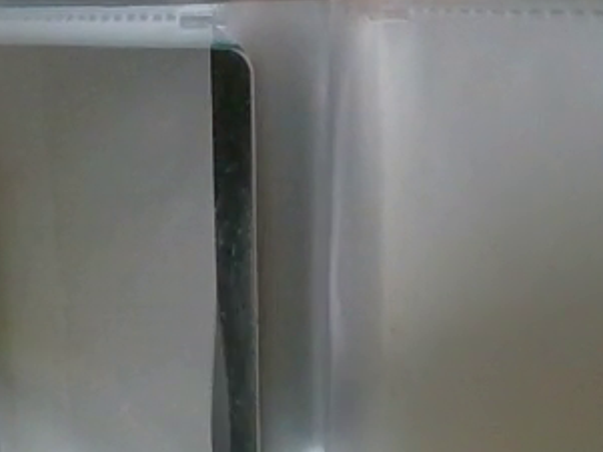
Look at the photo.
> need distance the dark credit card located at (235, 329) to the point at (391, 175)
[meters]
0.030 m
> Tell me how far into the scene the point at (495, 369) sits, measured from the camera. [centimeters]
9.2 cm
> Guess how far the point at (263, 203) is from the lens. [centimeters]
9.8 cm
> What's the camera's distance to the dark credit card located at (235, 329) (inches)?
4.1 in
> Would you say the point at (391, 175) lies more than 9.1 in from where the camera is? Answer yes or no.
no
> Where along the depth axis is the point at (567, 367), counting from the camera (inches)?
3.5 in
